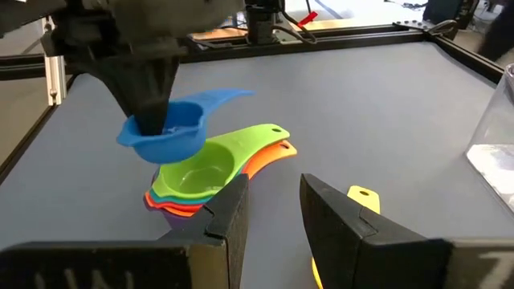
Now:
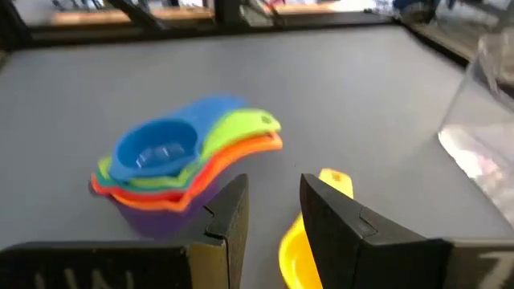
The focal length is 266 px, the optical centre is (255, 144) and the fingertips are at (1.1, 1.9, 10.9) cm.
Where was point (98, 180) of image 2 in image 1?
[153, 197]
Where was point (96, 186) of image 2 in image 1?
[152, 202]
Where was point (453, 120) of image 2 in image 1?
[482, 137]
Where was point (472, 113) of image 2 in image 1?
[502, 132]
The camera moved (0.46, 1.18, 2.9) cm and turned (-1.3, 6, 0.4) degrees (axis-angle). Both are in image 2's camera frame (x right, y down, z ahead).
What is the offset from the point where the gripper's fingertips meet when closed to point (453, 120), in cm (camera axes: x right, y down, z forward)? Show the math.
Match in image 1: (482, 137)
Lens distortion: small
With the camera's turn undone = (482, 137) rotated by (1.3, -6, -0.4) degrees = (438, 130)
Parallax in x = 438 − 453 = -15 px
Pixels from centre = 438 − 255 = 183 px
Depth = (focal length × move right − pixels from centre × move ahead) / parallax = (266 × 0.46 − 183 × 2.9) / (-15) = (122.36 − 530.7) / (-15) = -408.34 / (-15) = 27.2 cm
Right of the camera ≈ 20.5 cm
Down from the camera ≈ -2.6 cm
Offset = (right, down, depth) − fingertips = (20.5, -2.6, 27.2) − (1.1, 1.9, 10.9) = (19.4, -4.5, 16.3) cm
Between the fingers? no
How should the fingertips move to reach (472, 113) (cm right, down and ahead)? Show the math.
Match in image 1: (502, 132)
Lens distortion: small
With the camera's turn undone = (502, 132) rotated by (1.3, -6, -0.4) degrees = (455, 126)
Parallax in x = 455 − 472 = -17 px
Pixels from centre = 455 − 255 = 200 px
Depth = (focal length × move right − pixels from centre × move ahead) / parallax = (266 × 0.46 − 200 × 2.9) / (-17) = (122.36 − 580) / (-17) = -457.64 / (-17) = 26.9 cm
Right of the camera ≈ 22.3 cm
Down from the camera ≈ -3.2 cm
Offset = (right, down, depth) − fingertips = (22.3, -3.2, 26.9) − (1.1, 1.9, 10.9) = (21.2, -5.1, 16.0) cm
Between the fingers? no
